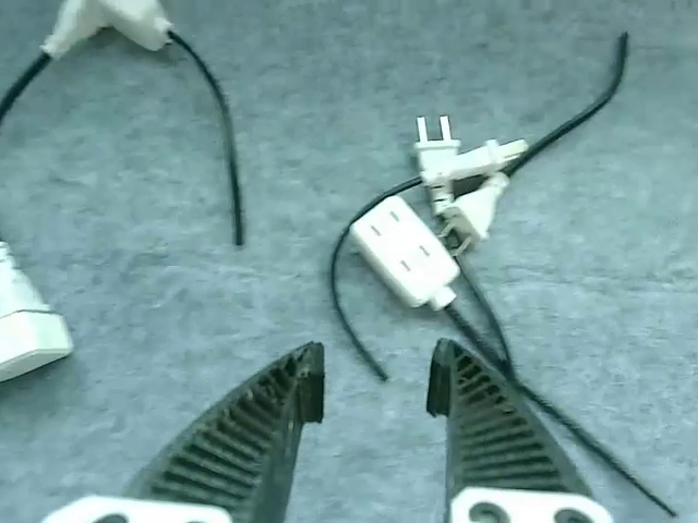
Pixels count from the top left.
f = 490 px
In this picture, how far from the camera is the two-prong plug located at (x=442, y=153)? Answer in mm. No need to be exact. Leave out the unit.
251

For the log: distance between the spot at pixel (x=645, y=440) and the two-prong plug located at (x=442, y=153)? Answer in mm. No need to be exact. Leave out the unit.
167

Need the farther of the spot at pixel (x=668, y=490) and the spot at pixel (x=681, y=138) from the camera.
spot at pixel (x=681, y=138)

